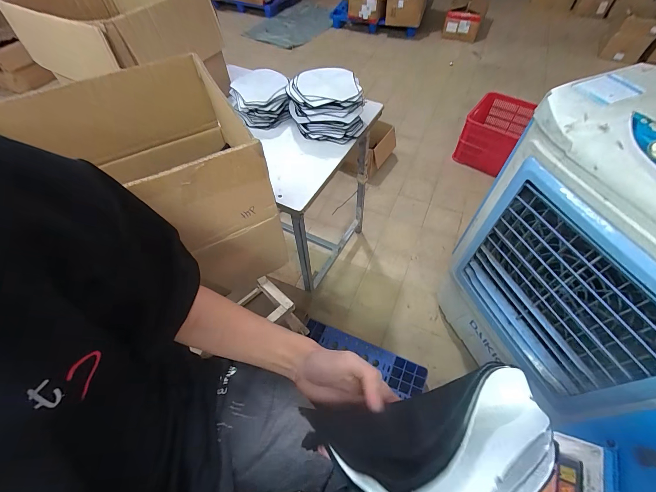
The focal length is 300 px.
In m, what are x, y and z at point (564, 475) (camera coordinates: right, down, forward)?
(0.345, 0.335, 0.432)

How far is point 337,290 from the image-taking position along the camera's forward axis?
4.855ft

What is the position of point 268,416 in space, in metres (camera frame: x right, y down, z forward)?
(-0.081, 0.233, 0.406)

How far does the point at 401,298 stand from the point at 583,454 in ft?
3.363

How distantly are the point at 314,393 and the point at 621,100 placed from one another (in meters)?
0.816

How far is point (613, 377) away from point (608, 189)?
1.501 feet

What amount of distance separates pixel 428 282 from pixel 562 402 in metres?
0.768

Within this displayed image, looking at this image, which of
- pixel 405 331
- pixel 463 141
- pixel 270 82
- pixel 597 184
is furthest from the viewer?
pixel 463 141

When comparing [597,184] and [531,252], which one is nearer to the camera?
[597,184]

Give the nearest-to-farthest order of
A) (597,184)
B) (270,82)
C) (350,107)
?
1. (597,184)
2. (350,107)
3. (270,82)

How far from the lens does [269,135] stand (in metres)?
1.040

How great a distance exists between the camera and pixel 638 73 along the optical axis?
0.676m

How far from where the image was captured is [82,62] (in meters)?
0.870

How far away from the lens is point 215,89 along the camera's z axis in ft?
1.945

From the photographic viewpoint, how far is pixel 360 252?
160.3 centimetres

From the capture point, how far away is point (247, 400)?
41.0 cm

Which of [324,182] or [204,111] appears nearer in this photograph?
[204,111]

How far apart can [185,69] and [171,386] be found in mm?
525

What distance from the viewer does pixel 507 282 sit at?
902 millimetres

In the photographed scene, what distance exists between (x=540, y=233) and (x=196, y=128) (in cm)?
88.1

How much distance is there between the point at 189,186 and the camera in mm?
396

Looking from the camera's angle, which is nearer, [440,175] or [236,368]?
[236,368]

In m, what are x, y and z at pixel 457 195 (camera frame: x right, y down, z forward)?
(0.789, -0.306, 1.805)
